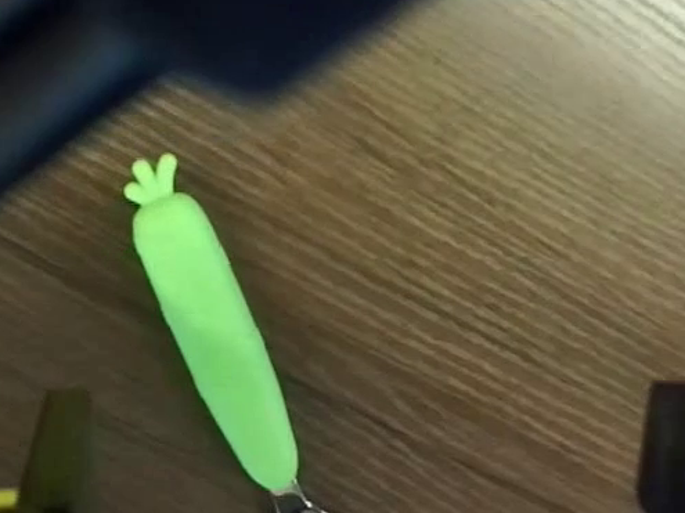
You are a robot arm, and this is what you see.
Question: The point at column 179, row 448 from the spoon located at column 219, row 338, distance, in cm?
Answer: 4.7 centimeters

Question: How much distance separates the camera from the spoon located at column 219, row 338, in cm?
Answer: 26.0 centimeters

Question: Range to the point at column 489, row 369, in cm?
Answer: 29.2 centimeters

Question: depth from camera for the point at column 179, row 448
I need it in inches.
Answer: 11.3 inches

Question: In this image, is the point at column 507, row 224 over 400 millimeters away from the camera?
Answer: no

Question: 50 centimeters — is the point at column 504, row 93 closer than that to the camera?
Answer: yes

